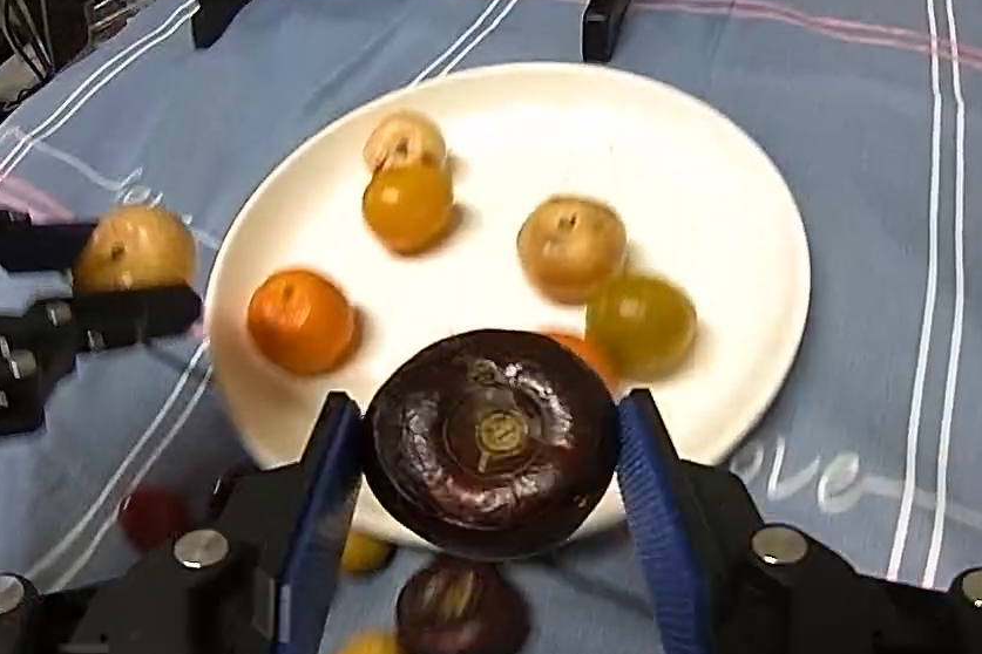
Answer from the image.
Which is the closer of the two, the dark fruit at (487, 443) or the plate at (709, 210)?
The dark fruit.
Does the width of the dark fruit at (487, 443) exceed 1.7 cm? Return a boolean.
True
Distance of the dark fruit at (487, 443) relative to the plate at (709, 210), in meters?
0.231 m.
